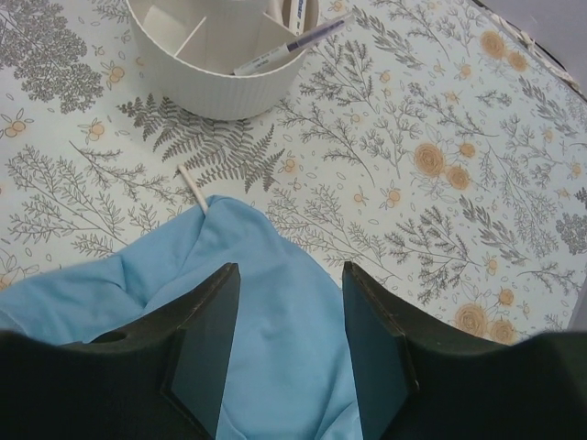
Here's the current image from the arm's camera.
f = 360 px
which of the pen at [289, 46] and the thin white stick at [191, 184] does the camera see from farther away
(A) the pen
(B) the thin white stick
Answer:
(B) the thin white stick
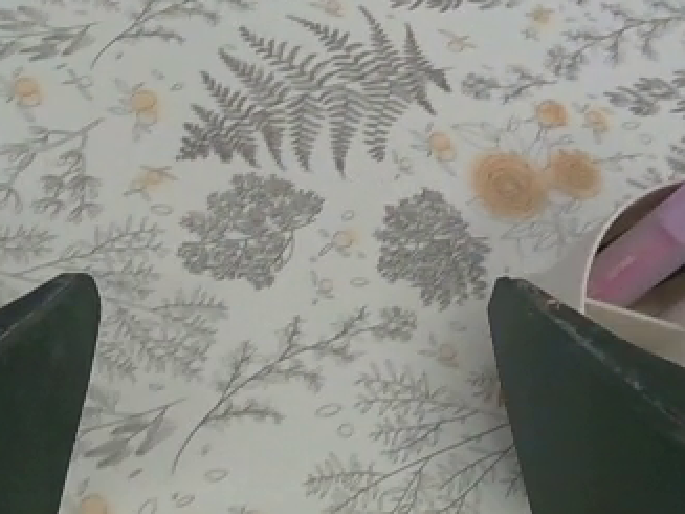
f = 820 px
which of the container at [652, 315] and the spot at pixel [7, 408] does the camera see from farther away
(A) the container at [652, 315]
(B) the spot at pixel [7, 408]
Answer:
(A) the container at [652, 315]
